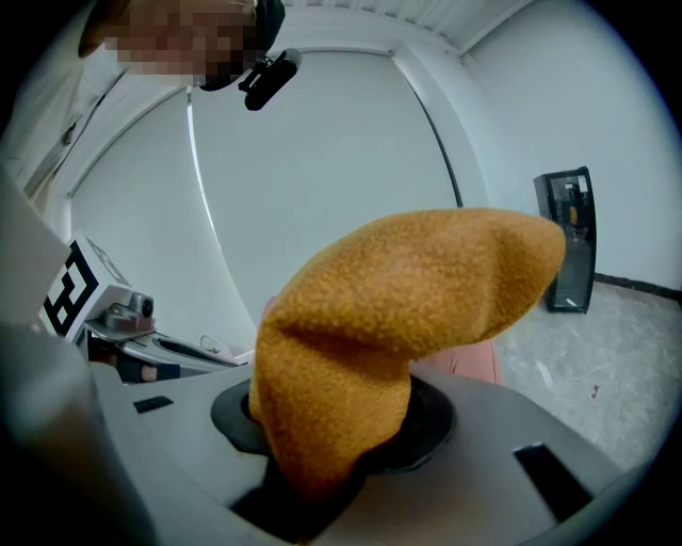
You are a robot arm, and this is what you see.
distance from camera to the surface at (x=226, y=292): 80.3 centimetres
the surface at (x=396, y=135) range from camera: 85.0 centimetres
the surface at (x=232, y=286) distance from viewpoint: 81.0 centimetres
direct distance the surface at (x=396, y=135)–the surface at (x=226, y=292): 145.5 centimetres
